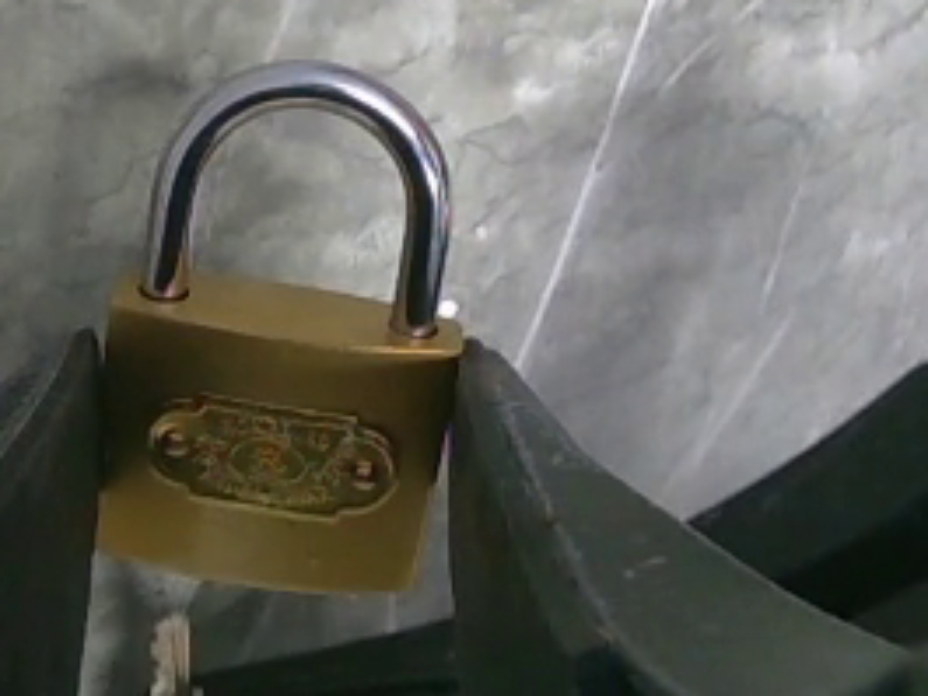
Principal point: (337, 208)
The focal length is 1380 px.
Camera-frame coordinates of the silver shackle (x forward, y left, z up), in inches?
5.2, 0.2, 0.5
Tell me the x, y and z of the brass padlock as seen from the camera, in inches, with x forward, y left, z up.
5.6, 0.2, -0.9
